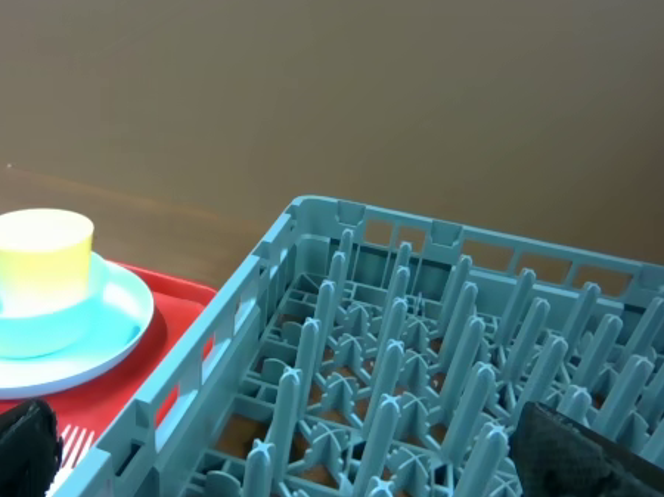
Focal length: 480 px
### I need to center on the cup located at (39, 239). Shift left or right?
Left

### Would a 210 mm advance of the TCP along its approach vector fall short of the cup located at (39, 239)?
Yes

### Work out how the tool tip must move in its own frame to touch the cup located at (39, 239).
190 mm left, 75 mm down, 261 mm forward

